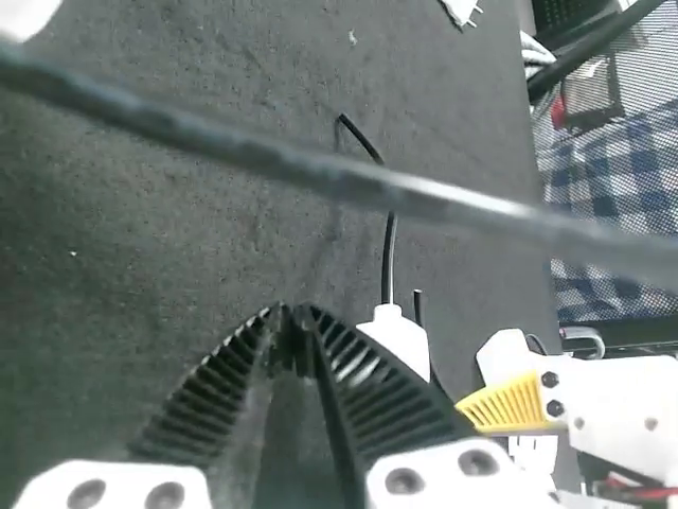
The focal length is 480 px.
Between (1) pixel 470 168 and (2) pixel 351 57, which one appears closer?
(2) pixel 351 57

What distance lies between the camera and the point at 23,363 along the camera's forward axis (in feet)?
0.445

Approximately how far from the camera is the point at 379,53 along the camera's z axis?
1.084ft

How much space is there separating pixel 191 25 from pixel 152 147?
63 millimetres

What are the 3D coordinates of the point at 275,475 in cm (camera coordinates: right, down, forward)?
(-2.3, 9.2, 19.5)

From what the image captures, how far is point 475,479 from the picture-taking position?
0.076 metres

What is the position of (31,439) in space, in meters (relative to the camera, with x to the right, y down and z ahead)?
(-0.084, 0.053, 0.133)

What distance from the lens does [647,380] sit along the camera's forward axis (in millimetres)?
162

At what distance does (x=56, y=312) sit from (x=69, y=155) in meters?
0.051

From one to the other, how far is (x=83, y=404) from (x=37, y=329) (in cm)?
2.6

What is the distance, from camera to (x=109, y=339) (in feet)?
0.508

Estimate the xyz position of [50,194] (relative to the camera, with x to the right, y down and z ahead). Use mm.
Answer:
(-87, -16, 149)

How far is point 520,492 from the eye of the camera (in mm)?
74

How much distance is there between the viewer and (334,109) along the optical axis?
10.87 inches

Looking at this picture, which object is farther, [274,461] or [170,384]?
[274,461]

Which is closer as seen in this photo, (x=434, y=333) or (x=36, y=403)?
(x=36, y=403)

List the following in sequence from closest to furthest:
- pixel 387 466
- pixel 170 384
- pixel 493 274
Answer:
pixel 387 466 → pixel 170 384 → pixel 493 274

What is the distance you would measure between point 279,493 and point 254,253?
9.8 cm

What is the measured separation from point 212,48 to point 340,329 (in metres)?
0.152

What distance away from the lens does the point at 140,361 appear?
0.529 ft

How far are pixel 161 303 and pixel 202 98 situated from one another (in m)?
0.089

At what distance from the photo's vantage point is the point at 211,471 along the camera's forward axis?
0.079 metres

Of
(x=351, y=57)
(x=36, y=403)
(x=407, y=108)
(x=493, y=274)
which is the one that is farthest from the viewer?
(x=493, y=274)
